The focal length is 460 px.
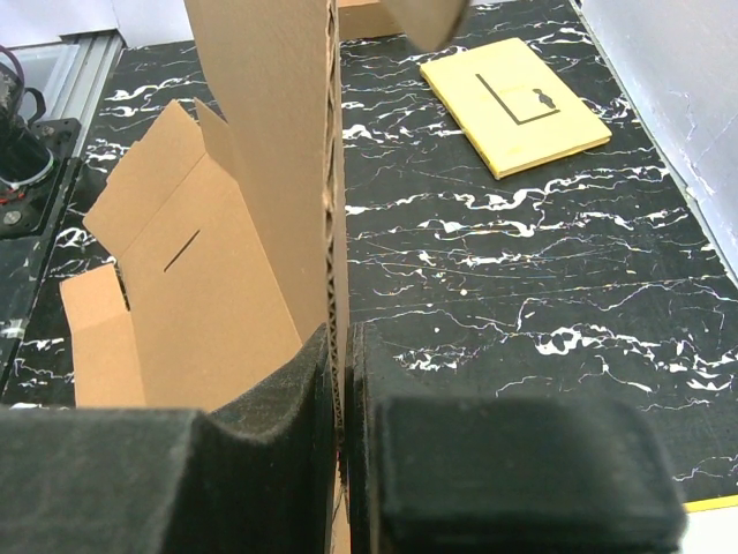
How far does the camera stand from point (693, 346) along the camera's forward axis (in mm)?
399

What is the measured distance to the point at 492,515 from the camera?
0.111 feet

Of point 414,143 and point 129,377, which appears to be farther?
point 414,143

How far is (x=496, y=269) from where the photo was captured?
17.88 inches

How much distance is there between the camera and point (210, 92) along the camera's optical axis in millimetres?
638

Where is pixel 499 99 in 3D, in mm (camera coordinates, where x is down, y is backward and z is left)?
(-226, -563, -162)

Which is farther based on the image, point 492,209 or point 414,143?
point 414,143

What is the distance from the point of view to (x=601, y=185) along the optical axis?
501 mm

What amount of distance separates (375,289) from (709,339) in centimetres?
30.7

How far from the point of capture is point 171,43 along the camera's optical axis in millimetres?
710

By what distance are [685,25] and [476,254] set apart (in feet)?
1.150

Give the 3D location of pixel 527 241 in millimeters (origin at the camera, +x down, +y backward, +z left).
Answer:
(-41, -469, -163)

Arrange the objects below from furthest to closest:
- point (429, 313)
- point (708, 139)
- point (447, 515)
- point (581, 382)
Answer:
point (708, 139) → point (429, 313) → point (581, 382) → point (447, 515)

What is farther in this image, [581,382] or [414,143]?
[414,143]

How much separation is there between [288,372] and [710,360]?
0.432 m

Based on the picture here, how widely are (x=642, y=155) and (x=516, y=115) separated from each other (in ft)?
0.497

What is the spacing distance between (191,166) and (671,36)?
1.809 ft

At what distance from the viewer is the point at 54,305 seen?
18.54 inches

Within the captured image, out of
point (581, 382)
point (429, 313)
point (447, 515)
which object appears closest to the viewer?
point (447, 515)

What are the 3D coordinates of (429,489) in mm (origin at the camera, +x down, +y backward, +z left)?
(16, -34, -5)

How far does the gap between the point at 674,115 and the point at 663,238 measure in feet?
0.550

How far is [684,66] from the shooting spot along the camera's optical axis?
50.0 centimetres

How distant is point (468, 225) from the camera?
1.590ft
